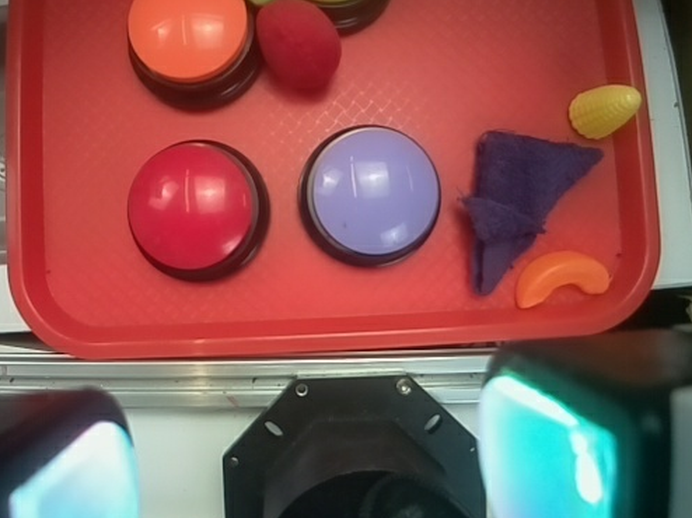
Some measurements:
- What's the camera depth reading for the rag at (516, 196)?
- approximately 288mm
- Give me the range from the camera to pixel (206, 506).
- approximately 277mm
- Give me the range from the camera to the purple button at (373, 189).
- approximately 267mm
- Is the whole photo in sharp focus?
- Not entirely; the tray and its contents are fairly clear, but the gripper fingers at the bottom corners are blurry.
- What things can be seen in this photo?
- A red tray holds several round push buttons, a red ball-like object, a dark purple cloth, a yellow corn-shaped toy and an orange curved piece, with parts of a gripper at the bottom.
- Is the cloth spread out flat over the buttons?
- No, the cloth is lying crumpled on the right side of the tray, away from the buttons.
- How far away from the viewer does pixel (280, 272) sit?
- approximately 288mm
